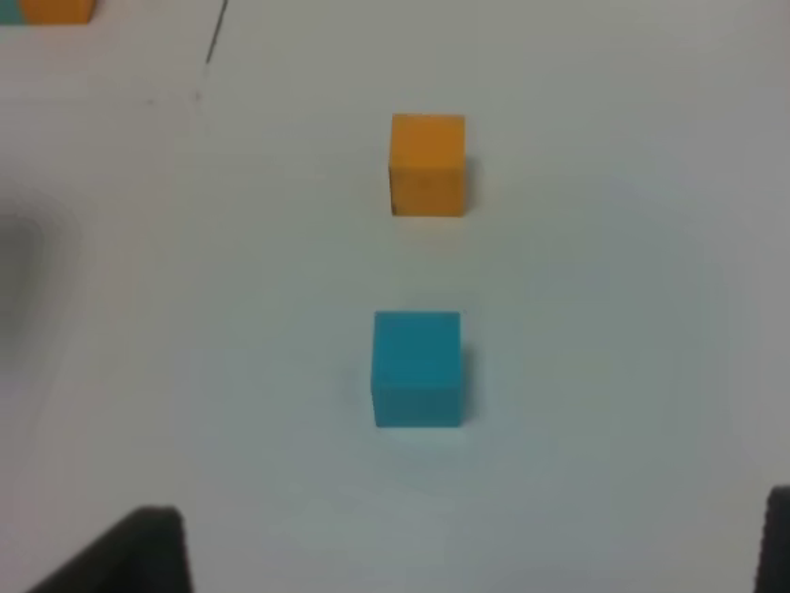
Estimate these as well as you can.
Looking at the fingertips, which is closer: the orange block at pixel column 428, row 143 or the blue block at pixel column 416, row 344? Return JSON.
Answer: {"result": "blue block"}
